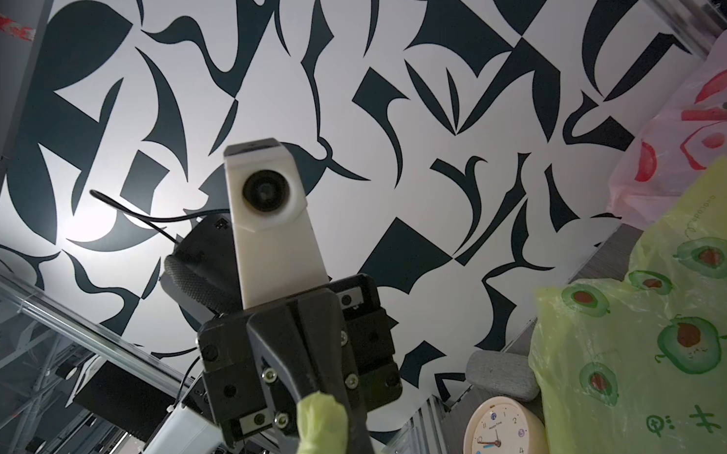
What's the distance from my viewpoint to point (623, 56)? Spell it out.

Fifty-three centimetres

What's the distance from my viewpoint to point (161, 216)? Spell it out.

Fifty-nine centimetres

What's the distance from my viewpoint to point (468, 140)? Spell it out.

Fifty-seven centimetres

